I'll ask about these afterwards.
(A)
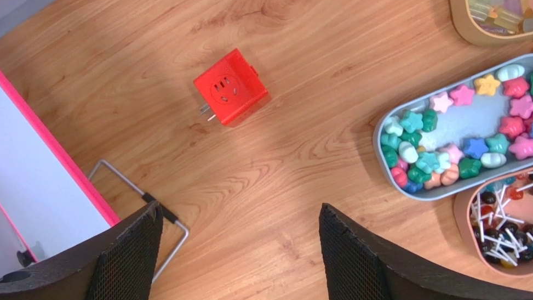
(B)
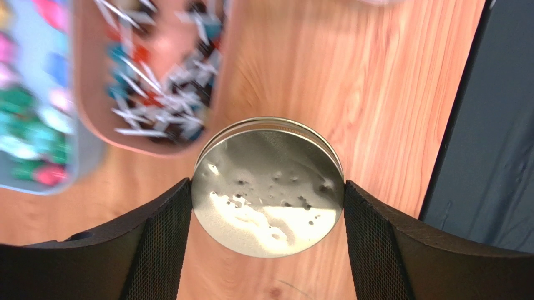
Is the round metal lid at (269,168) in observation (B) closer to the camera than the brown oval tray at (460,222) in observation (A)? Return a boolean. true
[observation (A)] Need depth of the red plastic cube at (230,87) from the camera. 0.37 m
